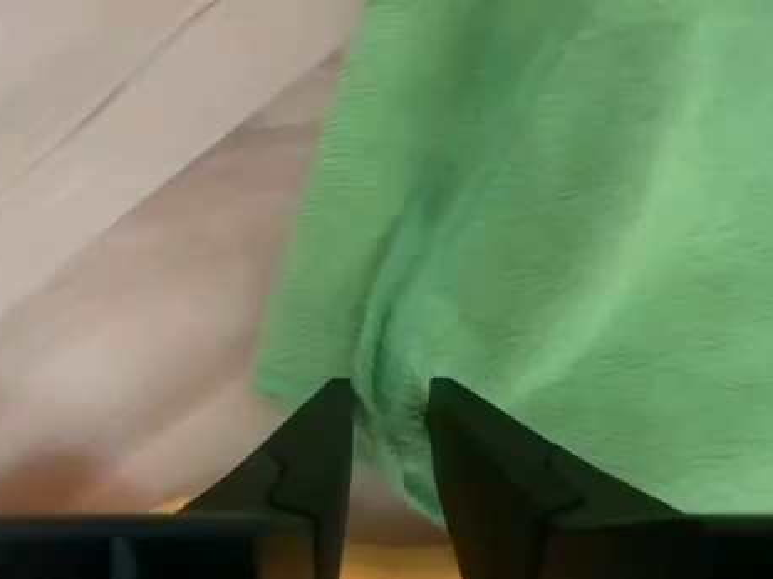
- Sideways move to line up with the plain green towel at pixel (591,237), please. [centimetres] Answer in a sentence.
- Laterally, the plain green towel lies away from the gripper tips by 4.9 centimetres right.
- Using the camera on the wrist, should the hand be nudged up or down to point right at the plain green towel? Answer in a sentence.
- The gripper, to aim squarely at the plain green towel, must move in the image up.
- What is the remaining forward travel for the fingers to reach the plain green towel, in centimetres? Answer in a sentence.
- The along-axis distance from the fingertips to the plain green towel works out to 3.4 centimetres.
